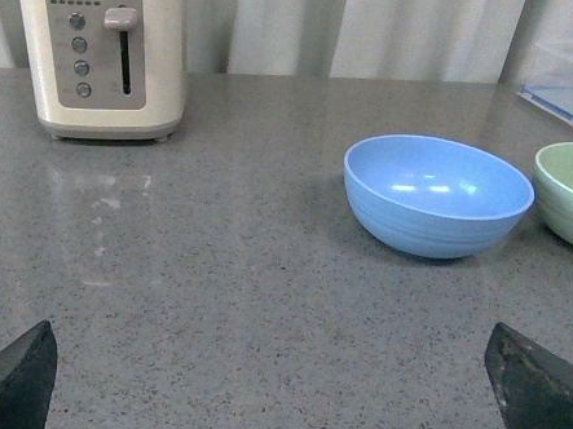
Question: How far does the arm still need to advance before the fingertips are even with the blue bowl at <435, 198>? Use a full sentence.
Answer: The along-axis distance from the fingertips to the blue bowl at <435, 198> works out to 30.1 cm.

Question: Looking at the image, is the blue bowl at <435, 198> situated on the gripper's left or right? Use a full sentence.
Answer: To center on the blue bowl at <435, 198>, the arm must translate right.

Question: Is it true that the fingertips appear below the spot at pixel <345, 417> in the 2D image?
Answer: No.

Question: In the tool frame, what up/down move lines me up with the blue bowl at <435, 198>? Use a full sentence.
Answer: For the arm to point straight at the blue bowl at <435, 198>, its up/down shift in the gripper's frame is 11.7 cm down.

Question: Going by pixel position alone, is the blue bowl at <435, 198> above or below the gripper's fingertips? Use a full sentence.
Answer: In the picture, the blue bowl at <435, 198> is above the gripper's fingertips.

